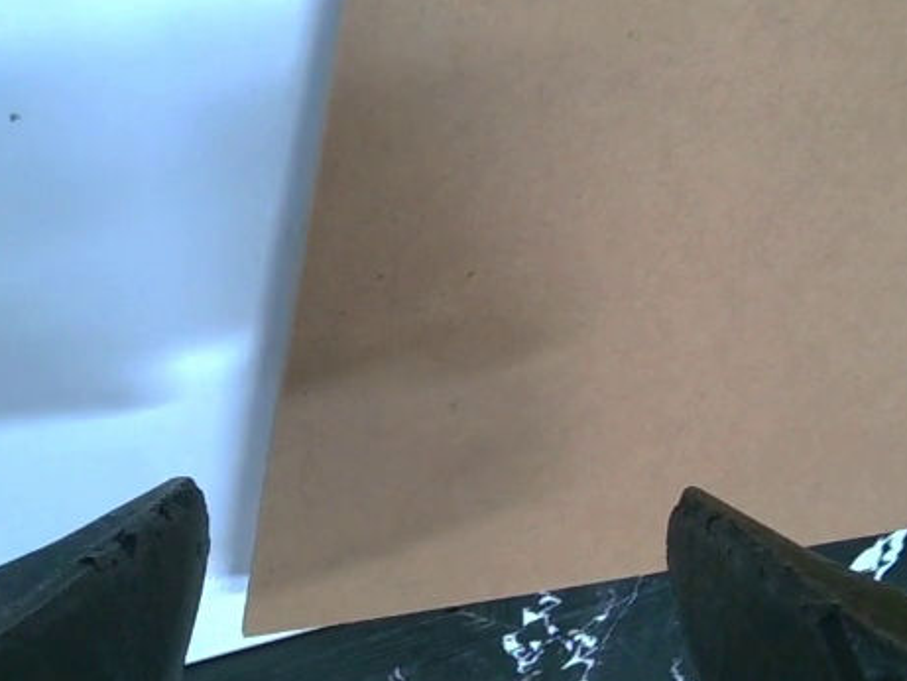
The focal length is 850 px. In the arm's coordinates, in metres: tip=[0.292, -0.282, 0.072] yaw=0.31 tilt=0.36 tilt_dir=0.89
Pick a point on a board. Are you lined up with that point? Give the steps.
Board: at (811, 191)
Spot straight below the gripper: (384, 375)
Offset right in the image ~ 0.097 m
Offset up in the image ~ 0.025 m
Image right, in the arm's axes = (cos(yaw), sin(yaw)) = (cos(0.31), sin(0.31)) = (0.952, 0.305)
Image up, in the arm's axes = (-sin(yaw), cos(yaw)) = (-0.305, 0.952)
Move = offset right * image right + offset up * image up = 0.097 * (0.952, 0.305) + 0.025 * (-0.305, 0.952) = (0.085, 0.053) m
Target = tip + move = (0.292, -0.282) + (0.085, 0.053) = (0.377, -0.229) m
Length of the move = sqrt(0.085**2 + 0.053**2) = 0.100 m
Lined up (within 0.02 m)? 0.100 >= 0.02, so no
